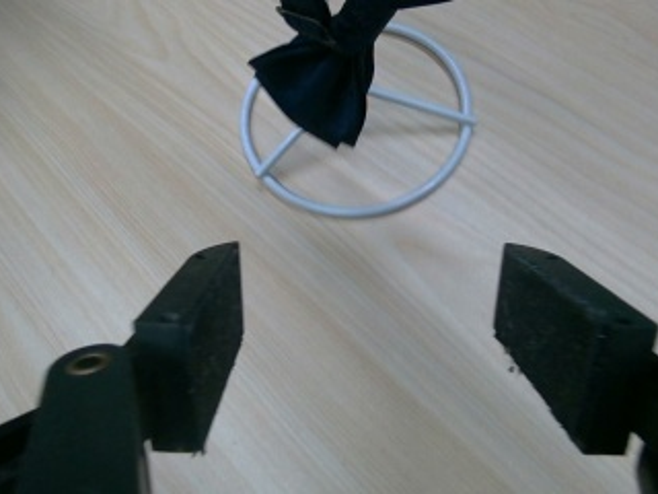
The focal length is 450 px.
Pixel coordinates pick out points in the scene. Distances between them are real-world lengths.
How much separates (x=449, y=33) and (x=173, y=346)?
0.276 metres

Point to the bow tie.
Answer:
(325, 64)

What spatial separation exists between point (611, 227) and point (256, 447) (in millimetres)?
207

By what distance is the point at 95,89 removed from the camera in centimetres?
29.6

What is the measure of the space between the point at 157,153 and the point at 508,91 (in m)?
0.213

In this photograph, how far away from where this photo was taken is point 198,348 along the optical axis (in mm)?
72

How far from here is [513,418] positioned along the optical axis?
7.93 inches

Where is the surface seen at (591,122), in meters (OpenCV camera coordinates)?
(0.146, -0.069, 0.246)

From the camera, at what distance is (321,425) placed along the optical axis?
0.210 meters

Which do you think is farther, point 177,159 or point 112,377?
point 177,159

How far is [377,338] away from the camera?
221 millimetres

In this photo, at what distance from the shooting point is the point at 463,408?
0.206 meters

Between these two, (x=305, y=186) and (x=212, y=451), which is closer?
(x=212, y=451)

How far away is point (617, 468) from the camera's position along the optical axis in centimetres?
19.0

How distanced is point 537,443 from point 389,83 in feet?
0.684

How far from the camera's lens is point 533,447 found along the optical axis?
196 mm

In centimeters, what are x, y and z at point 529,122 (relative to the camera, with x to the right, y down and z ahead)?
(11.3, -7.0, 25.1)

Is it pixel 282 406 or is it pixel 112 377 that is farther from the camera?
pixel 282 406
